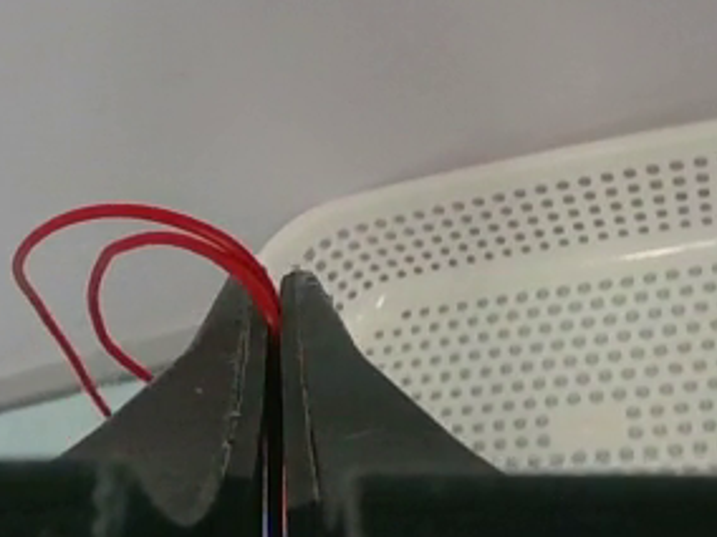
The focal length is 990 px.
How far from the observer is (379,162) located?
0.538 metres

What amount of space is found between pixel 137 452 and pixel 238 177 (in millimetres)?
464

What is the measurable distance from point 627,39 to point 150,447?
1.400 feet

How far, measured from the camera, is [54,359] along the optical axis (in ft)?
2.343

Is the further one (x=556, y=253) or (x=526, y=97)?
(x=556, y=253)

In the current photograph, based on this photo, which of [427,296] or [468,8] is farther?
[427,296]

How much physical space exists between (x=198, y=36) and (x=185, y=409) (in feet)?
1.214

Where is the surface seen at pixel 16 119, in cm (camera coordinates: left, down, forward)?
(17.1, -7.4, 47.8)

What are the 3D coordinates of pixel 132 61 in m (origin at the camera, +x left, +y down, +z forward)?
(0.106, -0.097, 0.449)

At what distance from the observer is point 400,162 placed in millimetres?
540

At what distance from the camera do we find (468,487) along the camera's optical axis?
35mm

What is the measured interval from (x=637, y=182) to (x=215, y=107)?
0.224 metres

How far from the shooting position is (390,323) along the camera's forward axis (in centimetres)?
61.5

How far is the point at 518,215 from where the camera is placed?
0.559m

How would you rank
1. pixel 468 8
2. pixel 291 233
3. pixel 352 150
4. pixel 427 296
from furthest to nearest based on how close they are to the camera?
pixel 427 296 > pixel 291 233 > pixel 352 150 > pixel 468 8

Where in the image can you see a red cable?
(127,213)

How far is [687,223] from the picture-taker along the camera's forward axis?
0.548 meters

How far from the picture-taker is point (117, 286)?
2.073 feet
